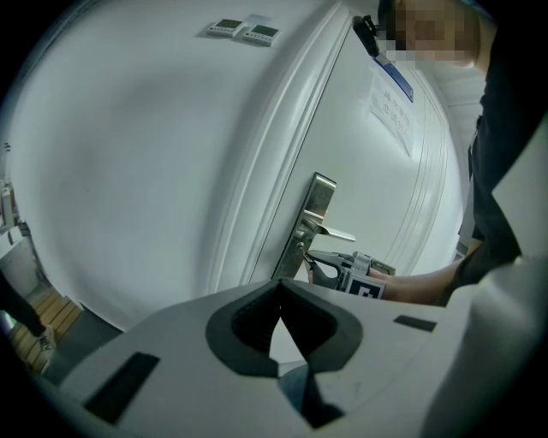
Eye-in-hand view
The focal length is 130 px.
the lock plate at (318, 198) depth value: 32.3 cm
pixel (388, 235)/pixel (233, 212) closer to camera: pixel (233, 212)
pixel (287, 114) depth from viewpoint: 24.4 cm
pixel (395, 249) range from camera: 49.1 cm
